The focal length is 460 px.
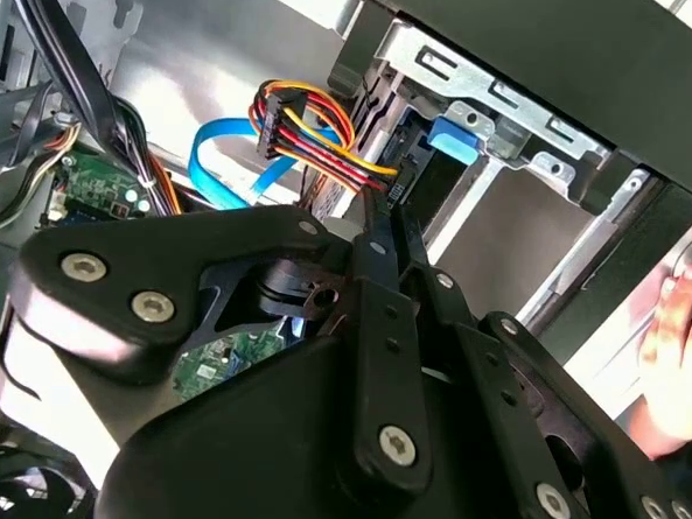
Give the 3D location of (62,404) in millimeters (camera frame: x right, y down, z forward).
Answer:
(-44, 22, 71)

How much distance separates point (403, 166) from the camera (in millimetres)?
161

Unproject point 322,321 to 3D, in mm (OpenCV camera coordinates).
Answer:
(-6, 15, 115)

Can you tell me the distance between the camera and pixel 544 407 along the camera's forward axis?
0.348ft

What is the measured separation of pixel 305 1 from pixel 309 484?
4.59 inches

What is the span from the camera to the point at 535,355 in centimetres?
11.4

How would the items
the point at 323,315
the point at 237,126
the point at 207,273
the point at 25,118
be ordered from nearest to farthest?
the point at 207,273
the point at 323,315
the point at 237,126
the point at 25,118

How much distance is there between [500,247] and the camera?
246mm

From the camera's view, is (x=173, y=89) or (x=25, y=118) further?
(x=173, y=89)

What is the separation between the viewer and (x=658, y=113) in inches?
5.31

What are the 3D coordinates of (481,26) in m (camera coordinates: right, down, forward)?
(0.036, -0.063, 0.122)

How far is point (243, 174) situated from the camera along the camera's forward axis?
0.305m

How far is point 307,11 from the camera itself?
124 mm

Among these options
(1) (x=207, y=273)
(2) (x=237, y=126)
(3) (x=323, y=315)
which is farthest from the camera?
(2) (x=237, y=126)

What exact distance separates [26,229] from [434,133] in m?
0.306

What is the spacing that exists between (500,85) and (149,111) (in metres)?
0.240

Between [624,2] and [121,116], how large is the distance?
211mm

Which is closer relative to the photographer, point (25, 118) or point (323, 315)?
point (323, 315)

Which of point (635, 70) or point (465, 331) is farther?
point (635, 70)

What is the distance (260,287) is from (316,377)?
0.035m

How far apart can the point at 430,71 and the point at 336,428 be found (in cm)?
10.3

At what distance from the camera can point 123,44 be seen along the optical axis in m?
0.223

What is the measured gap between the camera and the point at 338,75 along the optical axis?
0.132 m
